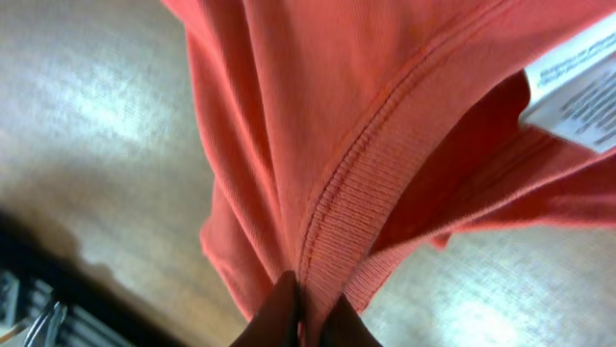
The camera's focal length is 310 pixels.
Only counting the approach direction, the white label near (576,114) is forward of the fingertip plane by 2.9 centimetres.
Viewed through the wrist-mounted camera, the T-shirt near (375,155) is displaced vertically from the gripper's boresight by 4.3 centimetres up.
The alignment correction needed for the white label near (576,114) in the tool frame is 8.9 centimetres to the right and 4.6 centimetres up.
